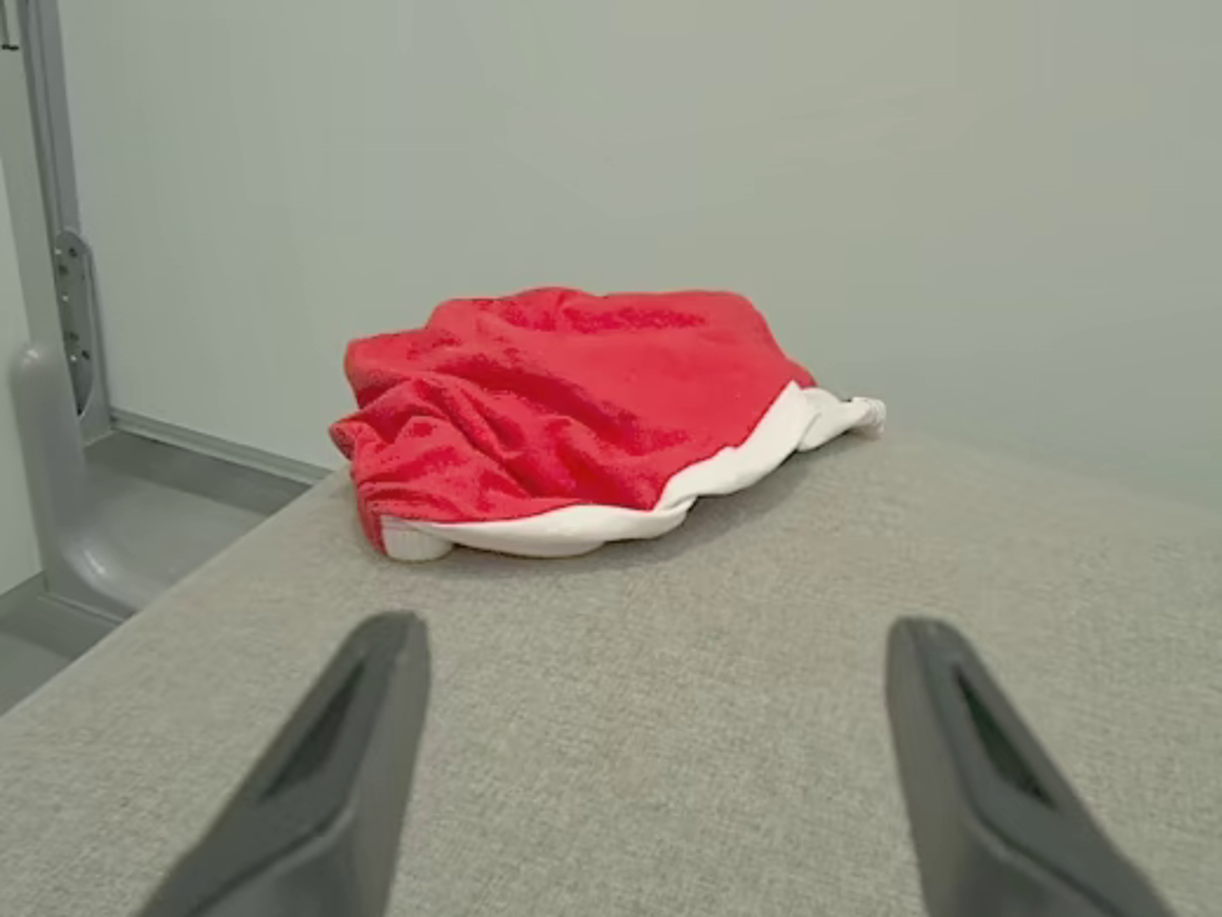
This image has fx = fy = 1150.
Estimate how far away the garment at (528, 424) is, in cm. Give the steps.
Physical span ≈ 17.9 cm
Edge pixels: (341, 451), (816, 385)
Apparent span = √((816 − 341)² + (451 − 385)²) = 480 px
Distance from the camera = focal length × physical span ÷ apparent span = 1150 × 17.9 ÷ 480 = 42.9 cm
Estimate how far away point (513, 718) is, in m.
0.307
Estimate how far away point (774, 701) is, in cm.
32.0
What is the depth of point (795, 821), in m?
0.281
